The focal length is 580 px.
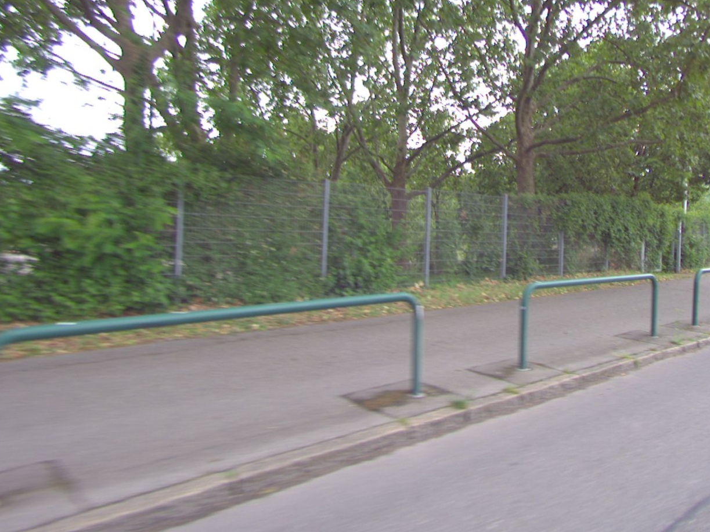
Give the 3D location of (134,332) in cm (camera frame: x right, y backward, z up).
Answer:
(-262, -734, -76)

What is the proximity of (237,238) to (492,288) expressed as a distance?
5.08 m

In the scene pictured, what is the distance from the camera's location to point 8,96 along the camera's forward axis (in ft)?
24.3

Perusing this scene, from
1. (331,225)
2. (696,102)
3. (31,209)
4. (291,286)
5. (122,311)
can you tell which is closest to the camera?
(31,209)

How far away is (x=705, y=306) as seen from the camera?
33.2 ft

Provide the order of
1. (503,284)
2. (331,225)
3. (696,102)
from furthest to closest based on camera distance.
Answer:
(696,102) → (503,284) → (331,225)

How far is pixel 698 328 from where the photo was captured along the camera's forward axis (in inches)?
318

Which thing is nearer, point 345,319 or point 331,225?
point 345,319

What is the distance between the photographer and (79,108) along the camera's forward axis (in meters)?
8.05

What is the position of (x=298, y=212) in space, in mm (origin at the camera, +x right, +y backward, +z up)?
(-925, -9869, 889)

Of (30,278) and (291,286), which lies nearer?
(30,278)

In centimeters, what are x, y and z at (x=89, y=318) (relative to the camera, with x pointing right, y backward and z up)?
(-330, -774, -61)

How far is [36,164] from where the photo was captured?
742cm

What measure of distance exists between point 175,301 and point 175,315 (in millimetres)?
452

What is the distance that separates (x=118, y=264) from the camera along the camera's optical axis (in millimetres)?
8027

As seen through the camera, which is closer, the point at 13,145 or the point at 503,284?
the point at 13,145

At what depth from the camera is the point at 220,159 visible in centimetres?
888

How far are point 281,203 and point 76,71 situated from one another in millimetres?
3366

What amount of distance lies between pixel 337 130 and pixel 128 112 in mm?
17984

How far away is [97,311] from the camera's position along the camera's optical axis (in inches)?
309

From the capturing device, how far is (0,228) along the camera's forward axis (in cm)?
722

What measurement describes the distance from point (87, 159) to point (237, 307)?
108 inches

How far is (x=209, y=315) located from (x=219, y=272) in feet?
3.88
